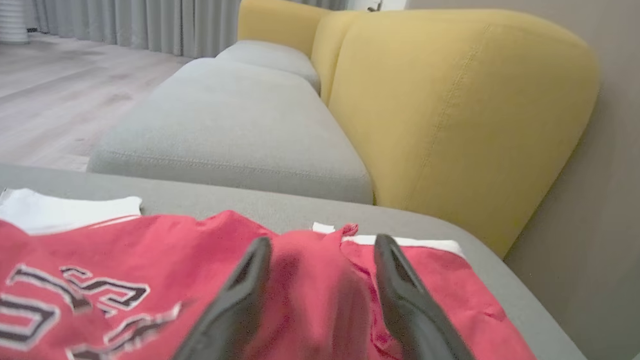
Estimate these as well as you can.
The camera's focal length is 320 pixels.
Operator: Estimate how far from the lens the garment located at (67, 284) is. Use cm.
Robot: 18.6
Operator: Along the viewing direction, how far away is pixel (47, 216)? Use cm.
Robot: 29.6
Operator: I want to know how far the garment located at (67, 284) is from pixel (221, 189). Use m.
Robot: 0.256
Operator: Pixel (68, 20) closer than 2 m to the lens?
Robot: nope
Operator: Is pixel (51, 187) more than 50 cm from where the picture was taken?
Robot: nope
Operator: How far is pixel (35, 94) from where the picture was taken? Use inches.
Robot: 64.8
